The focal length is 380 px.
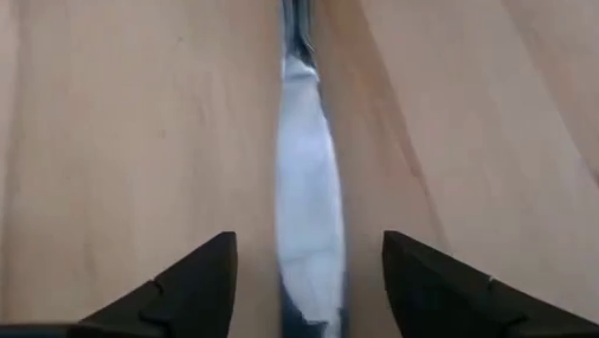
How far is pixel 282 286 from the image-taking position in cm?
10.5

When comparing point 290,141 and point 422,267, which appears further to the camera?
point 290,141

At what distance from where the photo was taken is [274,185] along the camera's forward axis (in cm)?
11.6

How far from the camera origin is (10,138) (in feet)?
0.425

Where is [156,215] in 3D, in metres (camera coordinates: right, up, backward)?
(-0.044, -0.014, -0.115)

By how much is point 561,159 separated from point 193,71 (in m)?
0.120

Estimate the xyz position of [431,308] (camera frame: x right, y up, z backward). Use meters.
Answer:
(0.027, -0.029, -0.078)

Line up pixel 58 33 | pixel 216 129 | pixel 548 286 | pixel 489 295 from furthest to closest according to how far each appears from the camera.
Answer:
pixel 58 33, pixel 216 129, pixel 548 286, pixel 489 295

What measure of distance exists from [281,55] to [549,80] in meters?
0.087

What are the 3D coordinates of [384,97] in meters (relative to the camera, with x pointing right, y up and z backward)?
(0.027, 0.023, -0.128)

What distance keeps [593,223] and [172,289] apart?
0.113 meters

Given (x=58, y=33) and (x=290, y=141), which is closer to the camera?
(x=290, y=141)

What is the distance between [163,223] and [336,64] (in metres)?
0.077

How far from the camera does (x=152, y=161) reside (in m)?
0.122

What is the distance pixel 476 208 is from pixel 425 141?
0.025 m

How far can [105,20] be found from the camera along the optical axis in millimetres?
148

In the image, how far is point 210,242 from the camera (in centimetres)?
9.7

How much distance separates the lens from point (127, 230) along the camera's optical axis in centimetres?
11.4

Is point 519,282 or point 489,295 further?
point 519,282

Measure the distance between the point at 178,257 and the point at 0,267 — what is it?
5.7 centimetres

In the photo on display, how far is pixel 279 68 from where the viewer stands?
132 millimetres

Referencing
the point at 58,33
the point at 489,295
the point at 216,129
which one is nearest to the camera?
the point at 489,295

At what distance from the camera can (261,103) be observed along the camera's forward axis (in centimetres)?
12.7
